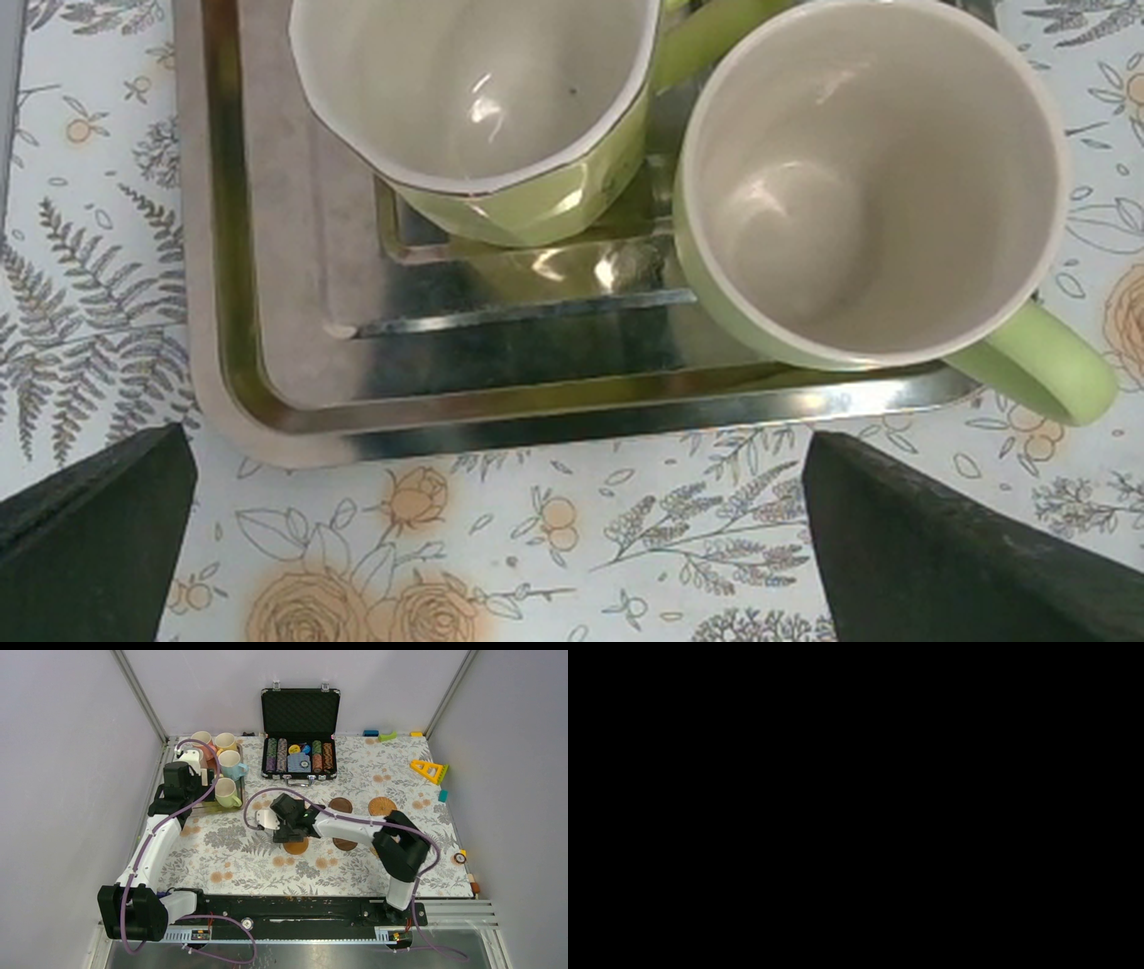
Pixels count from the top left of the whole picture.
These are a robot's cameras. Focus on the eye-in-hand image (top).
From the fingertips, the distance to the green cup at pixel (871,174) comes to 20.6 centimeters.
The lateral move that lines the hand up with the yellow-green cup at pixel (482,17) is 0.6 centimeters to the left.
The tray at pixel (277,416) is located 20.0 centimeters from the end effector's fingertips.
